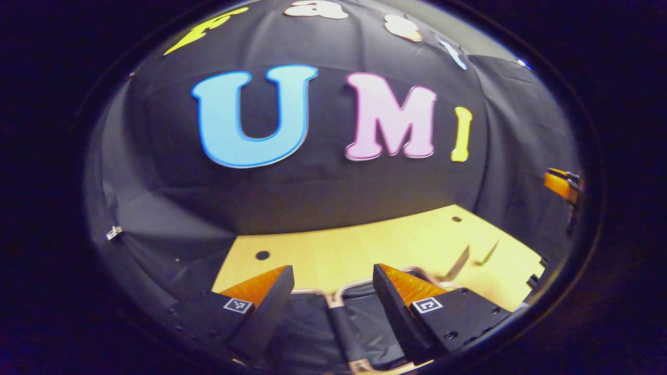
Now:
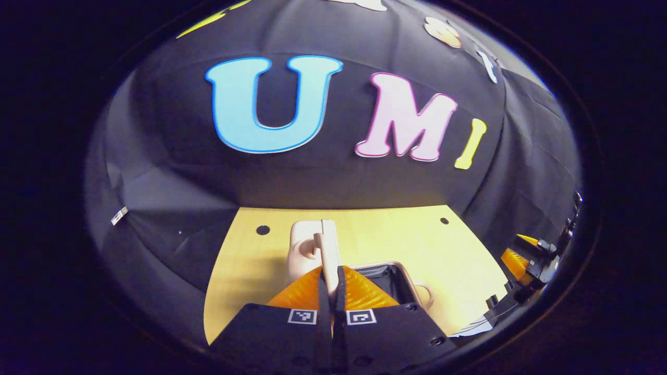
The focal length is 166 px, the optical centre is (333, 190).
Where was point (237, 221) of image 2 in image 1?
[235, 249]
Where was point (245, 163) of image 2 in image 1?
[236, 181]
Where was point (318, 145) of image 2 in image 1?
[307, 153]
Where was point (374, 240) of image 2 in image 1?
[388, 253]
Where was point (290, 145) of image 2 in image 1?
[279, 155]
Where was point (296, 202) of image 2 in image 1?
[295, 223]
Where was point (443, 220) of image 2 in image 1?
[455, 218]
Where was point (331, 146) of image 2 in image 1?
[321, 152]
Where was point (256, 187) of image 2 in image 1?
[250, 208]
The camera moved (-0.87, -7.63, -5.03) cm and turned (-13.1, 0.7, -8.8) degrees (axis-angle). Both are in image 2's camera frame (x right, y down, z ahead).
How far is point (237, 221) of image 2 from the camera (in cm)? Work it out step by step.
In image 1: (235, 249)
Lens distortion: too large to triangulate
Depth by eye ≈ 59.7 cm
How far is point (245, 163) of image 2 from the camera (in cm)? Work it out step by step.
In image 1: (236, 181)
Lens distortion: too large to triangulate
Depth by eye ≈ 47.3 cm
